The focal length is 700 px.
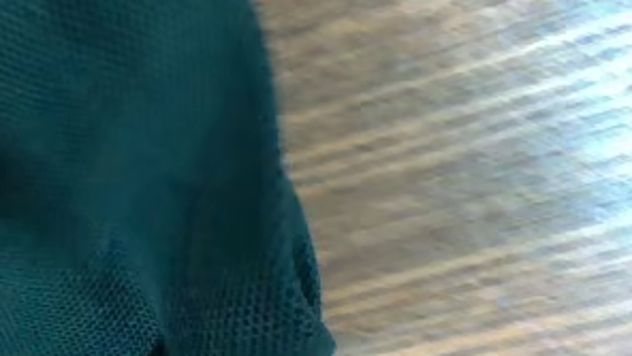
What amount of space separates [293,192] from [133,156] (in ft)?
0.068

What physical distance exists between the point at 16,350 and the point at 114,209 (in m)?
0.028

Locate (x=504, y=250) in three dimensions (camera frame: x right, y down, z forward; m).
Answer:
(0.024, 0.009, 0.094)

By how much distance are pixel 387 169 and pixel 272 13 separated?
0.024 meters

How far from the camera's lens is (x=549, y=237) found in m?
0.094

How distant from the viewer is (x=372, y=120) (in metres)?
0.084

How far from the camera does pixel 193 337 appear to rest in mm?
91

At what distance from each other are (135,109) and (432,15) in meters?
0.037

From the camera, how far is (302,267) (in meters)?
0.092

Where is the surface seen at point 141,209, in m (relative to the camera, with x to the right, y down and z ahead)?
(-0.023, 0.004, 0.090)

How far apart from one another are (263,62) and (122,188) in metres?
0.026

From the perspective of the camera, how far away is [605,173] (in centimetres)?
9.0

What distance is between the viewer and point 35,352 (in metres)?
0.098

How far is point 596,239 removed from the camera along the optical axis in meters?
0.094

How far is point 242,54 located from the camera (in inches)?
3.13

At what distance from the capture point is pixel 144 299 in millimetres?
95

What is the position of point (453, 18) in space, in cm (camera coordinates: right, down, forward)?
(1.5, -1.8, 7.9)
